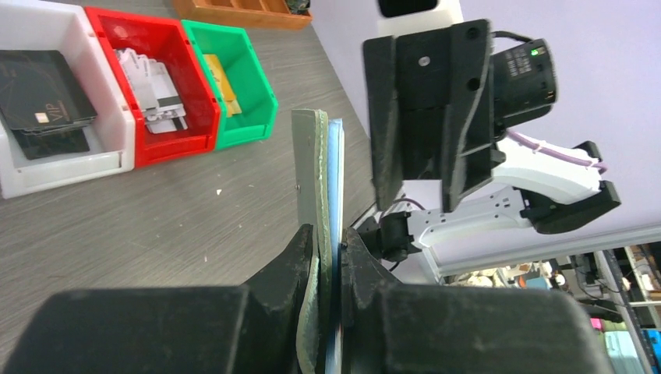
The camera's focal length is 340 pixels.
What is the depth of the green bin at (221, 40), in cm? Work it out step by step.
Physical size ≈ 18.3 cm
Edge pixels: (219, 26), (250, 141)
Apparent size = √((250 − 219)² + (141 − 26)²) = 119 px
Depth = focal length × physical size / apparent size = 340 × 18.3 / 119 = 52.3 cm
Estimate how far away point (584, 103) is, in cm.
69.4
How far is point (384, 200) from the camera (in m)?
0.186
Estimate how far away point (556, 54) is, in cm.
68.9
